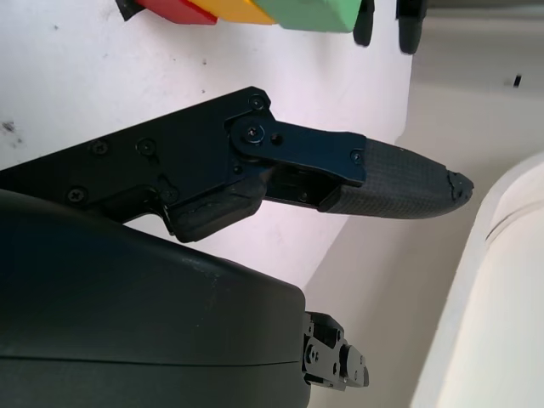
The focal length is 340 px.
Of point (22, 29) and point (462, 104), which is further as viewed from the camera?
point (462, 104)

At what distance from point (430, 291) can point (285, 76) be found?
0.758 metres

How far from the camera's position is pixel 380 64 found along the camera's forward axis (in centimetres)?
67.0

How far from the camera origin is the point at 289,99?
17.20 inches

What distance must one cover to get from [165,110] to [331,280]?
723mm

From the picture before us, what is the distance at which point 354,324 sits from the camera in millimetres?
862

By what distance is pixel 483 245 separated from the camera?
2.628ft

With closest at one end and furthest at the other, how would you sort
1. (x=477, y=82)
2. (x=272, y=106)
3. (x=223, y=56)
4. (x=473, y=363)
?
1. (x=223, y=56)
2. (x=272, y=106)
3. (x=473, y=363)
4. (x=477, y=82)

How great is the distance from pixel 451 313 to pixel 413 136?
72.1cm

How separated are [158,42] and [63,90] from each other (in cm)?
8.2

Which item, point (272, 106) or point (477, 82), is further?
point (477, 82)

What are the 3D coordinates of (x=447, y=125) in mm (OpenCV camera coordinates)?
(622, -295, 1228)

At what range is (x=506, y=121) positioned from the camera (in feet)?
3.836

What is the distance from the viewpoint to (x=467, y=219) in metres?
1.065

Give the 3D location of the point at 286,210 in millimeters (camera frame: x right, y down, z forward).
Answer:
(11, 8, 530)

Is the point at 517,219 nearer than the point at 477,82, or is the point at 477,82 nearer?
the point at 517,219

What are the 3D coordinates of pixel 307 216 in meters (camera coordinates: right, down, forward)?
(0.050, 0.020, 0.604)

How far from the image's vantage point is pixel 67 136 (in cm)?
22.5

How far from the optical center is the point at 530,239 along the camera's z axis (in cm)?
96.7

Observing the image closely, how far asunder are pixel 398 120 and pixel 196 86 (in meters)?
0.749

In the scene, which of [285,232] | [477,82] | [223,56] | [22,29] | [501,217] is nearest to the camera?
[22,29]

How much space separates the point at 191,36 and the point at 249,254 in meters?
0.293

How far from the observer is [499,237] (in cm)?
99.5
